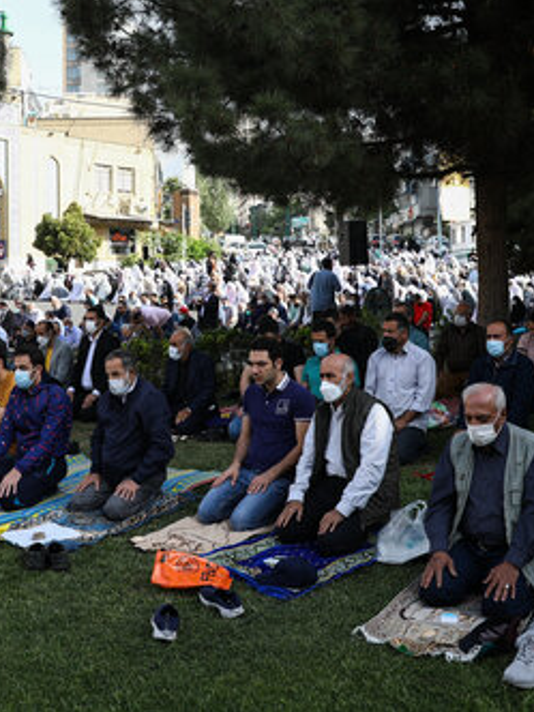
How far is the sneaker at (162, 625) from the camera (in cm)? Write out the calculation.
Edges: (165, 603), (165, 643)
Actual span parallel to the image plane ≈ 18.8 cm
Span in the image = 643 - 603 = 40 px
Focal length ≈ 950 px
Distance from the camera = focal length · actual span / span in the image = 950 · 18.8 / 40 = 446.5 cm
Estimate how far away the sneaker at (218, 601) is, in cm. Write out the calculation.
Edges: (198, 599), (244, 606)
Actual span parallel to the image plane ≈ 23.1 cm
Span in the image = √((244 - 198)² + (606 - 599)²) = 47 px
Distance from the camera = focal length · actual span / span in the image = 950 · 23.1 / 47 = 466.9 cm
